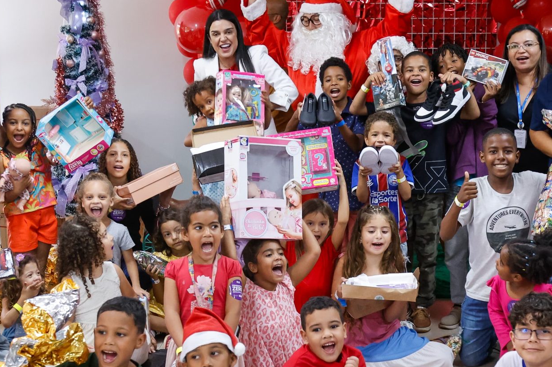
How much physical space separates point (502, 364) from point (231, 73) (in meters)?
2.19

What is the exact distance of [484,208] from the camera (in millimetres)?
4276

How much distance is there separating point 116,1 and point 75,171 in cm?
291

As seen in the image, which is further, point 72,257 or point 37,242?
point 37,242

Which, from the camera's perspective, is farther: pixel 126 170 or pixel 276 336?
pixel 126 170

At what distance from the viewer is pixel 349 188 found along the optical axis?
15.4 ft

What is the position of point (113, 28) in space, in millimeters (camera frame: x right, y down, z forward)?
(-1324, -1255, 7250)

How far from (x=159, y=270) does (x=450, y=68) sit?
1941 mm

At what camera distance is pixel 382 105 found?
14.8ft

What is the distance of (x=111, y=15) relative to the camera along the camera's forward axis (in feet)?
23.7

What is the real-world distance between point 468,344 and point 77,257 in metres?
1.95

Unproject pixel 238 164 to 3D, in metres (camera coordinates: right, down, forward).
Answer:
(-0.17, -0.08, 3.93)

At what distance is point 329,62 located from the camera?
474 centimetres

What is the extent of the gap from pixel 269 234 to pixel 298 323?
16.2 inches

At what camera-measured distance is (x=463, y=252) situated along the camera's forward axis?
4698 mm

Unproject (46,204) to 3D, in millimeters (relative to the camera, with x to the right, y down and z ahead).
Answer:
(-1218, 114, 4659)

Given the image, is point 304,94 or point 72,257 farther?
point 304,94

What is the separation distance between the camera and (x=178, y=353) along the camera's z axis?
3.14 metres

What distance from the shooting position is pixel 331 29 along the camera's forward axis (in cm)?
584

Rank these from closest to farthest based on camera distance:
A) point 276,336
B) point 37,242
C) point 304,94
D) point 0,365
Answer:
point 0,365 → point 276,336 → point 37,242 → point 304,94

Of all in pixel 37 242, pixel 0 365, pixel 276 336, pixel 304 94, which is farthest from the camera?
pixel 304 94

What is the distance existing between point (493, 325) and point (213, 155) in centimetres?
152

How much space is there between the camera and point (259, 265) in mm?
3764
